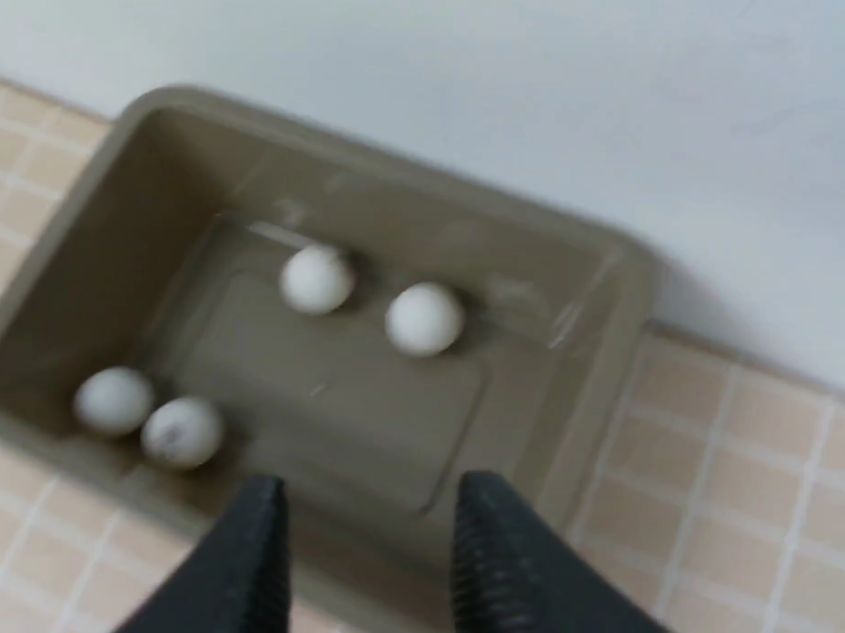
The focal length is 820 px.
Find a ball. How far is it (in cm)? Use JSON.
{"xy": [425, 311], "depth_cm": 44.4}
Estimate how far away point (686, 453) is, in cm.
43.1
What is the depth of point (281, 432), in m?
0.473
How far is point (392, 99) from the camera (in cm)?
37.6
